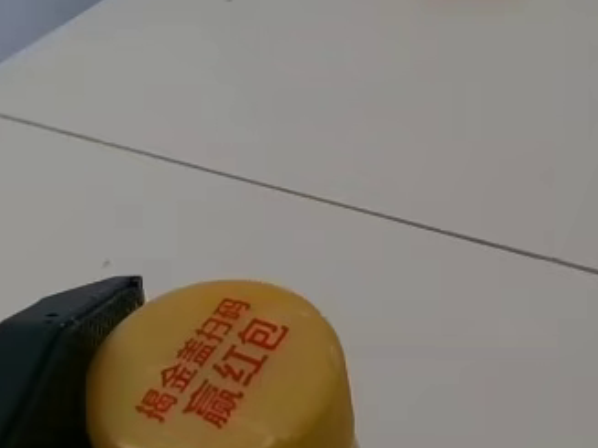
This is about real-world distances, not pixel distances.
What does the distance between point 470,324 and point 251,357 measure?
0.686 feet

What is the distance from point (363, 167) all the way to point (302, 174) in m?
0.032

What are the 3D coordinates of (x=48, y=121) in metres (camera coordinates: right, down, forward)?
(-0.174, -0.071, 0.501)

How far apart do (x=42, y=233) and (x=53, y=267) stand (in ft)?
0.120

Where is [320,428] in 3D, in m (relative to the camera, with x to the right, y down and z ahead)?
(0.002, 0.021, 0.072)

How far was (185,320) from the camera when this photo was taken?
80 millimetres

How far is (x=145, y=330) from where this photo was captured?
0.260ft

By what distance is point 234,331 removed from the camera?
0.255 feet

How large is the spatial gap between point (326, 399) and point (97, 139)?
16.42 inches

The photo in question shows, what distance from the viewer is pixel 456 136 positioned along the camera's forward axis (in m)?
0.360

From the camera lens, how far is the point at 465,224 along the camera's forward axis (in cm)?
31.0

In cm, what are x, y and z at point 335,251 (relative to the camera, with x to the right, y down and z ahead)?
(1.7, 1.2, 32.0)

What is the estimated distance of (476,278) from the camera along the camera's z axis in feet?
0.940

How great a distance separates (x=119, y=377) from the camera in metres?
0.074

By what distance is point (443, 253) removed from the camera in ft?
0.990

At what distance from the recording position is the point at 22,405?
0.218ft
